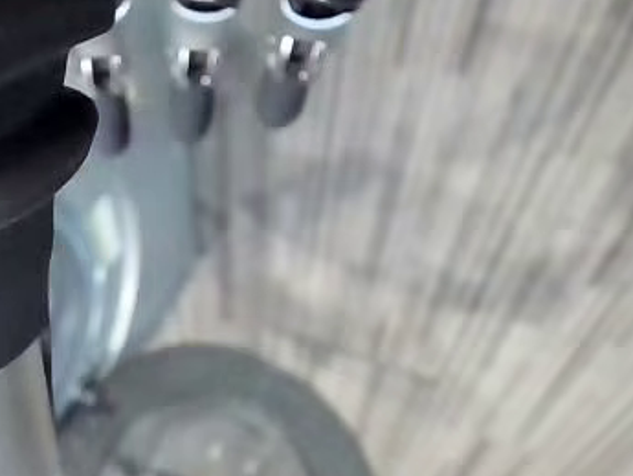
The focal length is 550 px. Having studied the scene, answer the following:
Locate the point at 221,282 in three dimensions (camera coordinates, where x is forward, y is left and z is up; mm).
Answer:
(1162, 203, -94)

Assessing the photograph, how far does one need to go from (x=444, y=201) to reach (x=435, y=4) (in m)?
0.29

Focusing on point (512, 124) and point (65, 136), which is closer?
point (65, 136)

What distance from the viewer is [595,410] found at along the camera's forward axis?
1.06 meters

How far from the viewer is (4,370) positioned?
76mm

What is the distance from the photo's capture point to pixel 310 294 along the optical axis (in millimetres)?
1089

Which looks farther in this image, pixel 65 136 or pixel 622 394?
pixel 622 394

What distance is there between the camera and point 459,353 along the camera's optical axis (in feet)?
3.52

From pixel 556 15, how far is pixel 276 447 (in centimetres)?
54.9

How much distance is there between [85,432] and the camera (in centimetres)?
66.6

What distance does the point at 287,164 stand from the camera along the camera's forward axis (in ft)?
2.87

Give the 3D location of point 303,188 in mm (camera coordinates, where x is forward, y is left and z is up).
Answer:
(901, 23, 79)

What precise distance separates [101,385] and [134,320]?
0.303ft

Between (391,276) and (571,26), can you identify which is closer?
(571,26)

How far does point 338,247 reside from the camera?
97.1 centimetres

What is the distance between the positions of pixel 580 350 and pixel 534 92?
469 millimetres

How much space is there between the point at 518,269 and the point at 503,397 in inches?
13.53

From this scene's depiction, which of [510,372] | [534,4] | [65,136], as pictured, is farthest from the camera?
[510,372]

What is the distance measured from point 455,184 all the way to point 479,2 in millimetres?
254

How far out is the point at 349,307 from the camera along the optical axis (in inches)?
42.56

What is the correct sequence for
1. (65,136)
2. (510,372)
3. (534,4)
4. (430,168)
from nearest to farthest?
1. (65,136)
2. (534,4)
3. (430,168)
4. (510,372)

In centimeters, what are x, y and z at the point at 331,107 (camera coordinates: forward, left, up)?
(77.8, -1.8, 18.0)

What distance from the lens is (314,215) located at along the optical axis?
3.071 ft
